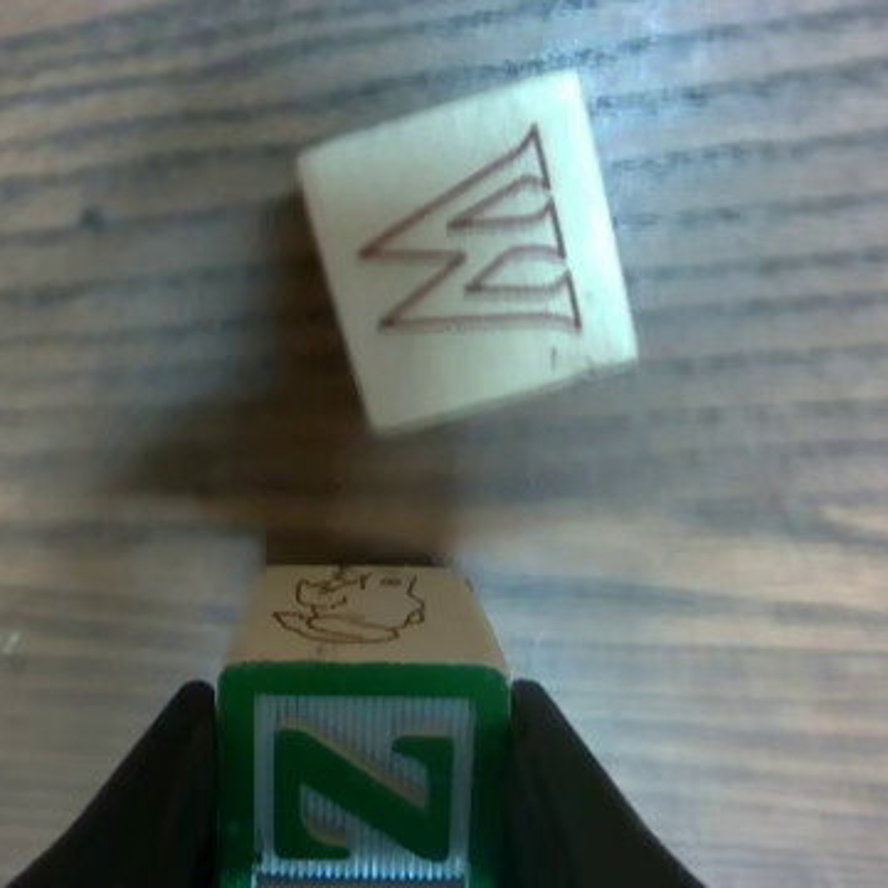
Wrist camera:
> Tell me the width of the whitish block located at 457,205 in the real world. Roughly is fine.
The whitish block located at 457,205 has a width of 3 cm.
